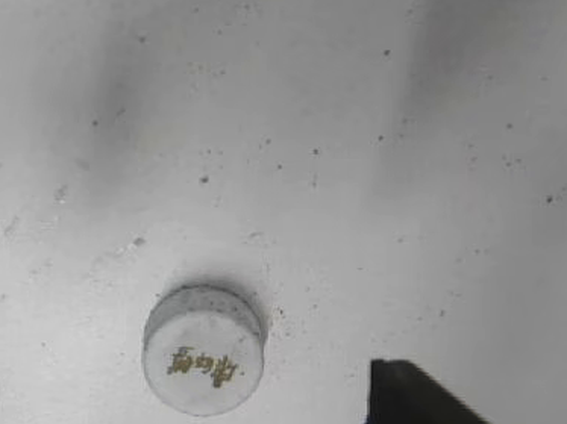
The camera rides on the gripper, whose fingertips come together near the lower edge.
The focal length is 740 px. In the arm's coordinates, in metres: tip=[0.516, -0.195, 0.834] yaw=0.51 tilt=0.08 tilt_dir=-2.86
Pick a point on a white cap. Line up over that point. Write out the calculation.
White cap: at (205, 336)
Where the gripper would land: (195, 293)
Error right in the picture ~ 0.002 m
Error up in the picture ~ -0.008 m
Picture right, in the arm's axes = (cos(yaw), sin(yaw)) = (cos(0.51), sin(0.51)) = (0.873, 0.488)
Picture up, in the arm's axes = (-sin(yaw), cos(yaw)) = (-0.488, 0.873)
Move = error right * picture right + error up * picture up = 0.002 * (0.873, 0.488) + (-0.008) * (-0.488, 0.873) = (0.006, -0.006) m
New position = tip + move = (0.516, -0.195) + (0.006, -0.006) = (0.522, -0.201) m
Distance to move = sqrt(0.006**2 + (-0.006)**2) = 0.008 m
Lined up already (within 0.02 m)? 0.008 < 0.02, so yes
